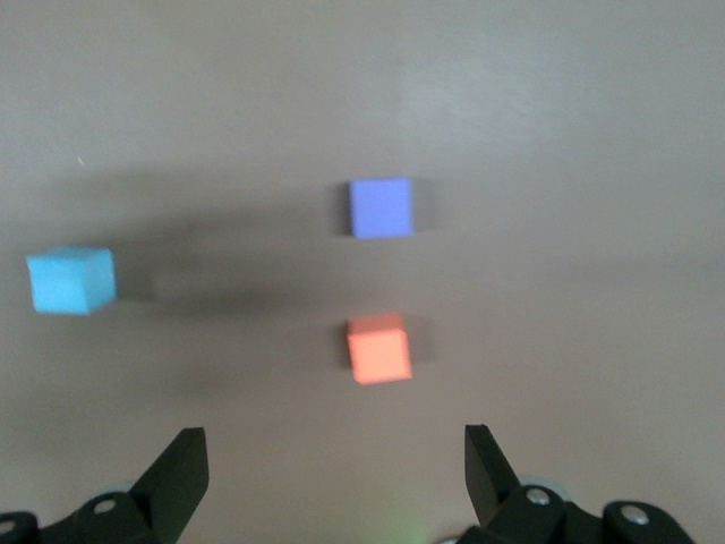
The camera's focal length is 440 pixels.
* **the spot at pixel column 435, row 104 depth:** 49.0 cm
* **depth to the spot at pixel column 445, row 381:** 58.8 cm
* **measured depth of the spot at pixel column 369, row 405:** 59.5 cm
